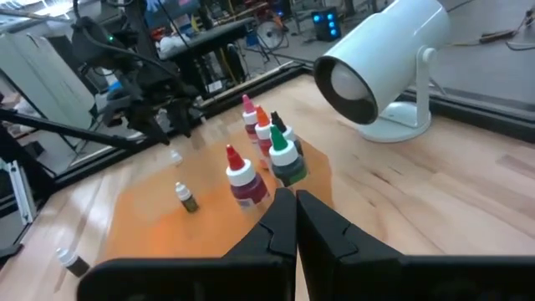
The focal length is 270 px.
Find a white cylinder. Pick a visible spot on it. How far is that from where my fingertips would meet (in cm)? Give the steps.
Where the fingertips would meet: pixel (294, 198), depth ≈ 10.9 cm
White cylinder: pixel (374, 53), depth ≈ 30.9 cm
Ahead = object depth − fingertip depth = 30.9 − 10.9 = 20.0 cm
Right of the fingertips ≈ 11.1 cm
Down from the fingertips ≈ -13.1 cm
Straight-line distance = √(ahead² + right² + down²) = √(20.0² + 11.1² + (-13.1)²) = 26.4 cm
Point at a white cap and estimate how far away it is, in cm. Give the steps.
Location: (242, 176)
Edge pixels: (229, 179), (254, 167)
Apparent size = √((254 − 229)² + (179 − 167)²) = 28 px
True size ≈ 2.7 cm
Distance from the camera = focal length × true size / apparent size = 270 × 2.7 / 28 = 26.0 cm
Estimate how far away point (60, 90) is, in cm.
405.1
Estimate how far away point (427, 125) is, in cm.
37.6
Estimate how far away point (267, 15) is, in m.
5.038
